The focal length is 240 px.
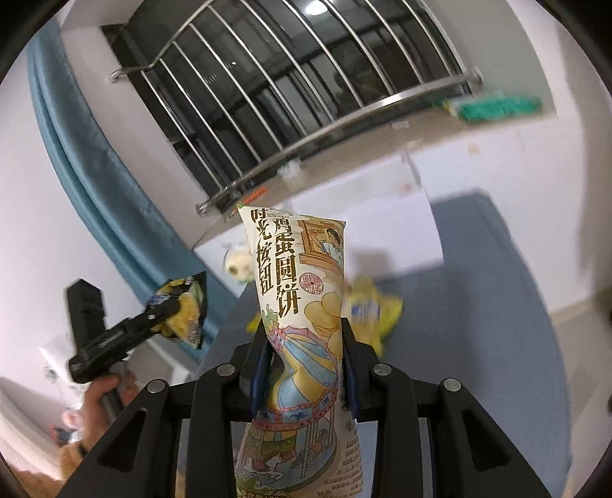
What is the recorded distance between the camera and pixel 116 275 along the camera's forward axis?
2.557 ft

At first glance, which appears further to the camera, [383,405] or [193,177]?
[193,177]

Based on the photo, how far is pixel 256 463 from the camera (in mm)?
66

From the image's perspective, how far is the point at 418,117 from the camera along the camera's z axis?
0.630m

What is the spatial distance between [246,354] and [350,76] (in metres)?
0.951

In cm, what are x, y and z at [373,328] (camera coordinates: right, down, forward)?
(7.9, 7.0, 24.1)

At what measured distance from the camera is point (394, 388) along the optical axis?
0.212 feet

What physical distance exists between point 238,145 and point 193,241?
494 millimetres

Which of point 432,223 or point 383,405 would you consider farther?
point 432,223

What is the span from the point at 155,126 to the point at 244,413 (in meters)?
1.169

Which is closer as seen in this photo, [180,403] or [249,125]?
[180,403]

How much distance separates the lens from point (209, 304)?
79.1cm

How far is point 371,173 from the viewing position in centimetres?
44.0

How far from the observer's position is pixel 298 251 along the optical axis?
10.5 centimetres

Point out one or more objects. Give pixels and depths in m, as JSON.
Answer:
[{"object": "table", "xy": [497, 307], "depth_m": 0.198}, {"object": "tall cream snack bag", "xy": [298, 307], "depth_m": 0.092}, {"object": "white box", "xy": [383, 230], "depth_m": 0.298}, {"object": "crumpled bag", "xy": [184, 307], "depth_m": 0.254}]

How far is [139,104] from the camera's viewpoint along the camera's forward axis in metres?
0.696

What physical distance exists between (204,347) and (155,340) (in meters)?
0.282

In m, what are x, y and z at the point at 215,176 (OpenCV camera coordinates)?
(-0.408, -0.420, 1.015)
